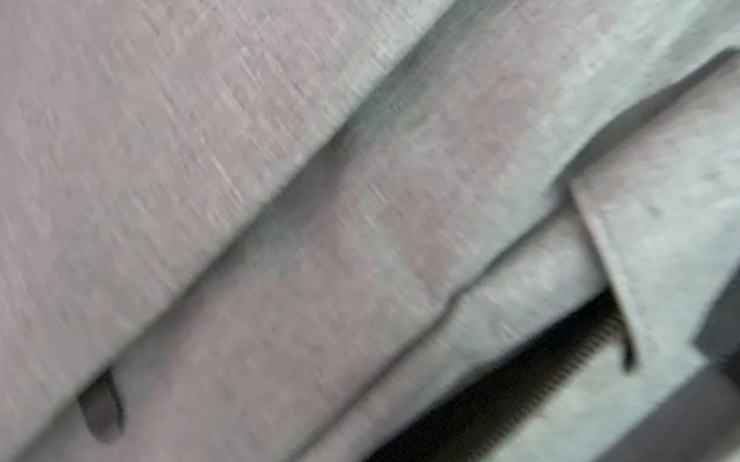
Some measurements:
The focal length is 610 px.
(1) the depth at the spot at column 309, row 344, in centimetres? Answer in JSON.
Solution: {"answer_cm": 12.6}
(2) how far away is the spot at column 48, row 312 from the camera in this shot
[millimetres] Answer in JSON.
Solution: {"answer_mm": 144}
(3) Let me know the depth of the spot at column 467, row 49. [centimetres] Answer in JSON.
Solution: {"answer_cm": 10.9}
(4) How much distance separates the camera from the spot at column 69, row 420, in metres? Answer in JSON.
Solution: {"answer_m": 0.152}
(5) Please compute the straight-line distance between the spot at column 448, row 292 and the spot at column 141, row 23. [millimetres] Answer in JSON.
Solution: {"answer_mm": 85}
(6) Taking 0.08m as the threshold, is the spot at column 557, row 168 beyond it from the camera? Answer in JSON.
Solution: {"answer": true}
